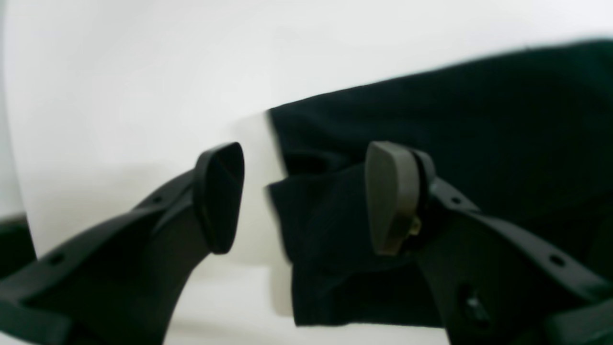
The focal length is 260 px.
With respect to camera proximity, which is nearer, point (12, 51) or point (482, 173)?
point (482, 173)

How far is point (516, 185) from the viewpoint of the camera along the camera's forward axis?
0.512 feet

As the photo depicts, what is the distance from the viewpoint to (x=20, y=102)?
25.1 cm

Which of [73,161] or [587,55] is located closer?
[587,55]

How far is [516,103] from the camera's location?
16.1 centimetres

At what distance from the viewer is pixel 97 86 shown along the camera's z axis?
232 mm

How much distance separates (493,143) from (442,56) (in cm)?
6.4

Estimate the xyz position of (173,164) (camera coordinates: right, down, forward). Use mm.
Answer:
(-121, -10, 227)

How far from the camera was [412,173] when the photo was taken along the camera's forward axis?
0.260ft

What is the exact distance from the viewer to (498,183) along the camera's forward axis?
15.2 centimetres

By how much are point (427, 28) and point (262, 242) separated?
0.194 metres

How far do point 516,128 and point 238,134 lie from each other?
0.639 ft

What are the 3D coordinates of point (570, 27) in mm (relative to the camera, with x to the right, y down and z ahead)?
(149, -85, 146)

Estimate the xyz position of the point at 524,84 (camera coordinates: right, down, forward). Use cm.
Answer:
(13.0, -5.5, 15.7)

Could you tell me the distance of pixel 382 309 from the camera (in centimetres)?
18.7

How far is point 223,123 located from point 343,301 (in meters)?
0.167

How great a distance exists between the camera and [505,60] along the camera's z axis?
15.6 centimetres

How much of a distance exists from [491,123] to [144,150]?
0.272m

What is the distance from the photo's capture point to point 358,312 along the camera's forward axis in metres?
0.192

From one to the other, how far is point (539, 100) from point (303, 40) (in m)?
0.157
